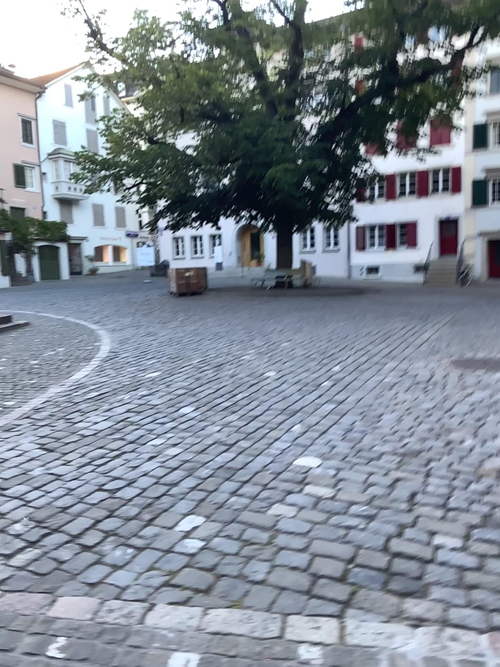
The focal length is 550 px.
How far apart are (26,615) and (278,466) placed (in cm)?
179

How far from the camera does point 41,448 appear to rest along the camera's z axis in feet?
12.9

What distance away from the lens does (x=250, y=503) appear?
3064mm

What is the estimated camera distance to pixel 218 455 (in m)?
3.77

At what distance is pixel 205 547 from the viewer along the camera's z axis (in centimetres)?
261

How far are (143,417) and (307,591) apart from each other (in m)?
2.66

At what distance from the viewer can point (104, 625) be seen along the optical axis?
6.76 ft

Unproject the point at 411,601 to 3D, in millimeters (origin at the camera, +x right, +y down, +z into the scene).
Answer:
(635, 1076, 2160)

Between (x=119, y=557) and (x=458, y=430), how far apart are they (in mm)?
2613

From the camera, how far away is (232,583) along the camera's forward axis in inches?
90.7

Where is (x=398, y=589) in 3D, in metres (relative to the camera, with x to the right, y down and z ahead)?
(0.60, 1.06, 2.24)

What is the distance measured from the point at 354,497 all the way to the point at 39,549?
64.8 inches

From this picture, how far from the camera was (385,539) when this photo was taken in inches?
104

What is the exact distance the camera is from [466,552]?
2488 mm

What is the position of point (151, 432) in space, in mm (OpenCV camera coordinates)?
(-753, 818, 4254)

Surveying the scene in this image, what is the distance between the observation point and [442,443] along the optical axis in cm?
381
